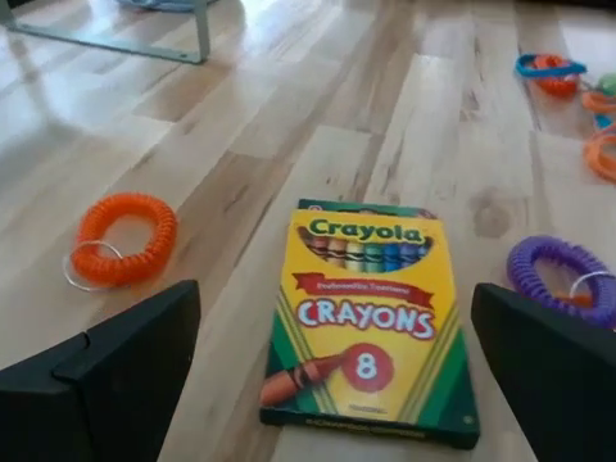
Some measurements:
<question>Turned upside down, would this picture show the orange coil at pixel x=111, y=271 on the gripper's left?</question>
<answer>No.</answer>
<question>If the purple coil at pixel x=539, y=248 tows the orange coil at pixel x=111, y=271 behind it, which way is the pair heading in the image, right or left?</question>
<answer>Right.</answer>
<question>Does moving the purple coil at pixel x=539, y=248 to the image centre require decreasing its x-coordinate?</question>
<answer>Yes.</answer>
